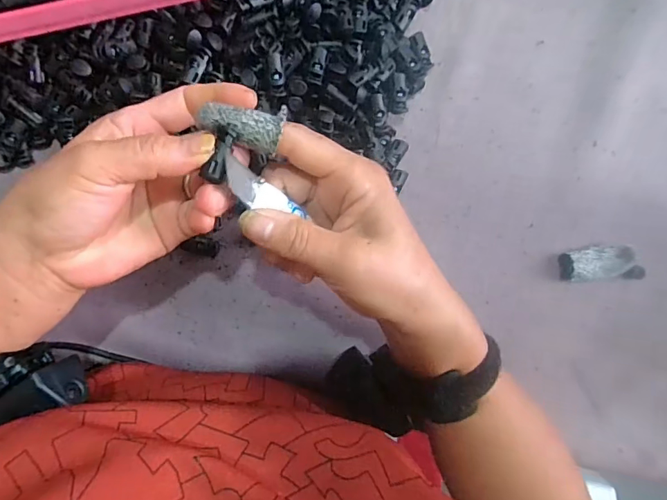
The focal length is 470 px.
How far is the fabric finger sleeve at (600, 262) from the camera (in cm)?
36.3
